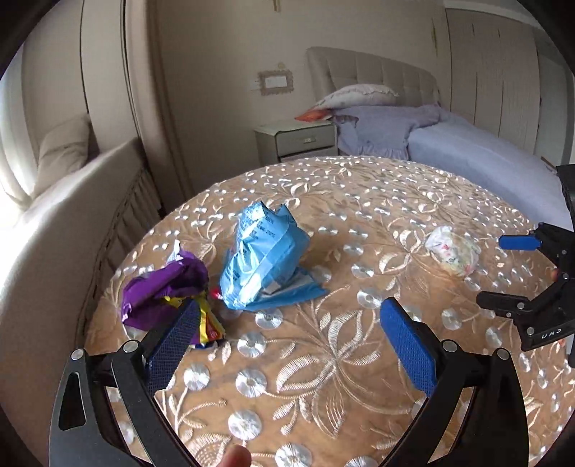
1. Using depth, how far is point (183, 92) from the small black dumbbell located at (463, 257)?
not in the image
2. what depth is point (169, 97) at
104.9cm
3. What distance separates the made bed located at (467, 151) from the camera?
70.9cm
